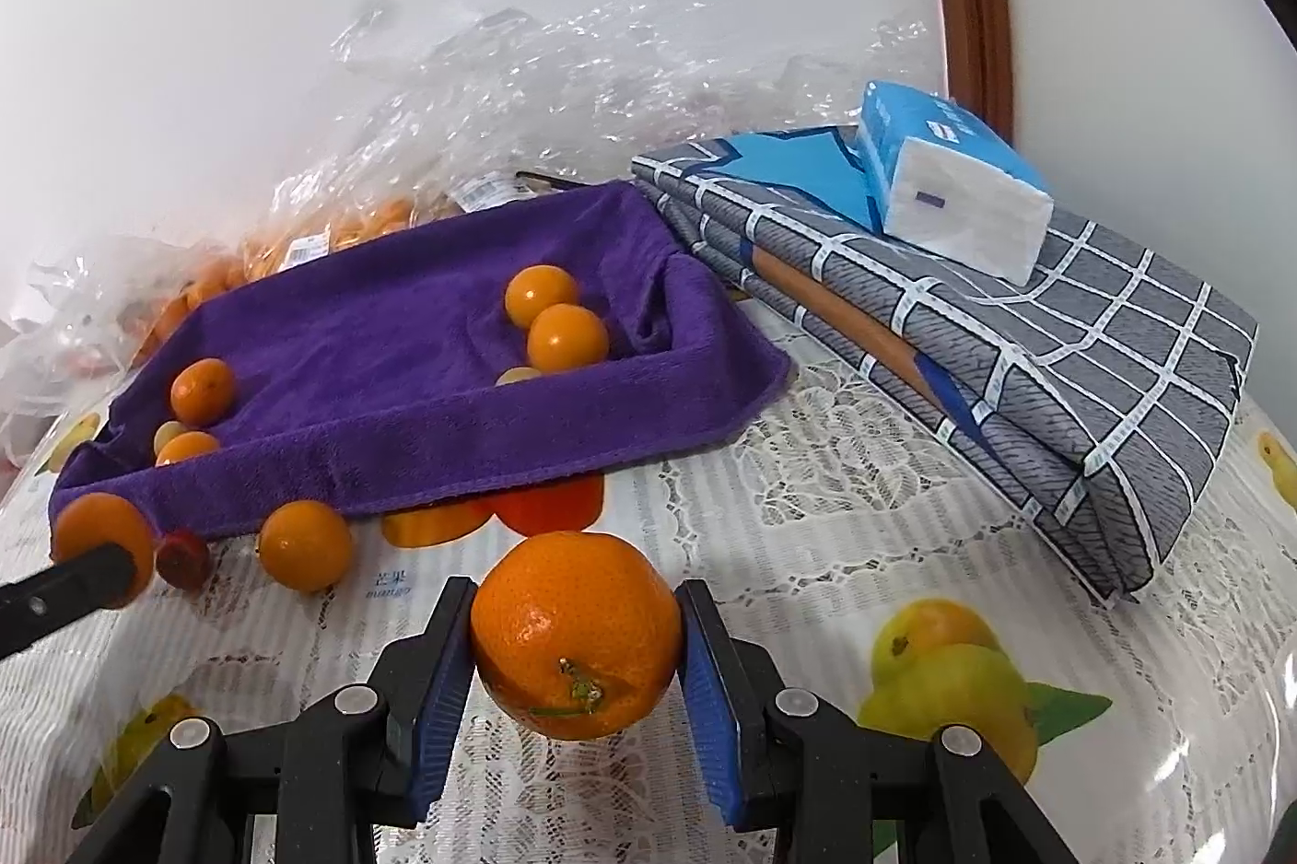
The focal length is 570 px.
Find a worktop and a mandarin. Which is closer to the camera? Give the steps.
Worktop: at (797, 560), depth ≈ 15.3 cm
Mandarin: at (576, 634), depth ≈ 9.2 cm
Compare the depths: 9.2 < 15.3
Answer: mandarin
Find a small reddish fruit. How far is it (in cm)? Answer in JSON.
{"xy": [181, 557], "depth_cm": 18.4}
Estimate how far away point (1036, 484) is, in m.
0.129
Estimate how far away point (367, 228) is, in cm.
39.1
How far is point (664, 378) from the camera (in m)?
0.175
